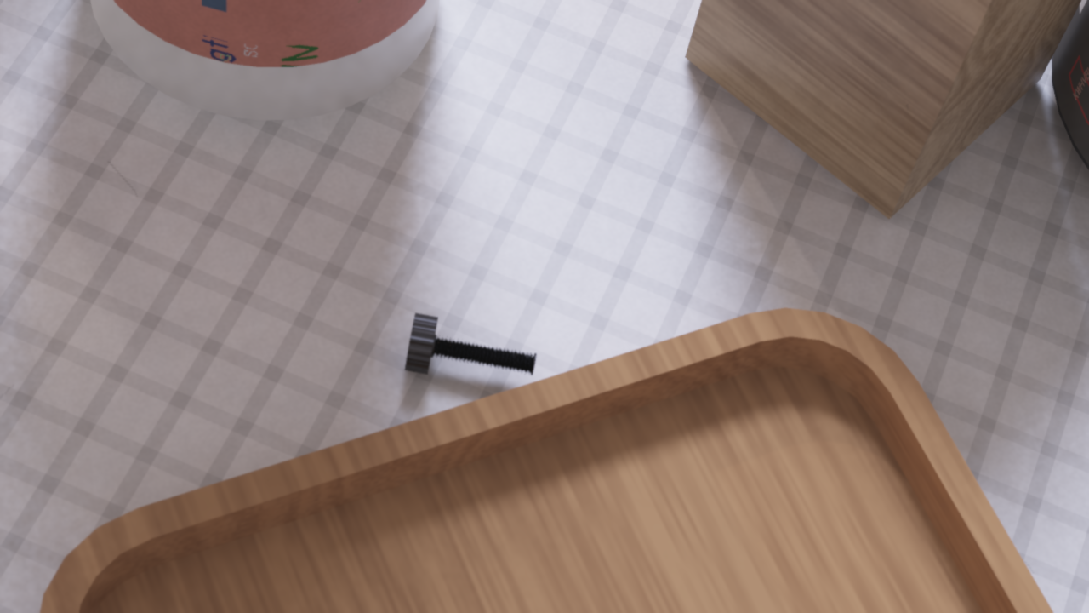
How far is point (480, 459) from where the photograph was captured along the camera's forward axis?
0.342 metres

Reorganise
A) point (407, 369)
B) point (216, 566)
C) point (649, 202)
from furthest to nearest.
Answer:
point (649, 202) > point (407, 369) > point (216, 566)

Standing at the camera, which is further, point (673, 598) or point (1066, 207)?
point (1066, 207)

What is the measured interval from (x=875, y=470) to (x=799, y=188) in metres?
0.059

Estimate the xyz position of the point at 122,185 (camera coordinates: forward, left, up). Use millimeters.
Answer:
(365, 72, 21)

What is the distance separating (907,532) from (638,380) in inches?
1.97

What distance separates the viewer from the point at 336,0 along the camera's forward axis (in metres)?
0.353

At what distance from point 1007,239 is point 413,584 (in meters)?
0.129

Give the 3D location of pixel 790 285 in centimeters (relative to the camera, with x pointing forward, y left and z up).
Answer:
(37.2, -4.3, 0.4)

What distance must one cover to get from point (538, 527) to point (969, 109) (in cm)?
10.8

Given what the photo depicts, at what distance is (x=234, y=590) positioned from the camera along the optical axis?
1.065 ft

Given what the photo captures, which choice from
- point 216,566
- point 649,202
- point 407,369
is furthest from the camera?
point 649,202

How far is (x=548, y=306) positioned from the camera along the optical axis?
0.363m

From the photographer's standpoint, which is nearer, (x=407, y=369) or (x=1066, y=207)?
(x=407, y=369)

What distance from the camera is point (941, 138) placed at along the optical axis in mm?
370

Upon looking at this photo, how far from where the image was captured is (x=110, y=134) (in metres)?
0.370

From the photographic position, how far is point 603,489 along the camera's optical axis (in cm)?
34.2

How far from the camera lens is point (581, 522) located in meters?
0.339

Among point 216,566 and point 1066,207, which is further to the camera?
point 1066,207

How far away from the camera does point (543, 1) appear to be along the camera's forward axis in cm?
39.9

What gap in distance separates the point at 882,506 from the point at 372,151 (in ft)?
0.353

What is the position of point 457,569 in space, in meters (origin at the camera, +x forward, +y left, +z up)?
(0.331, 0.014, -0.041)
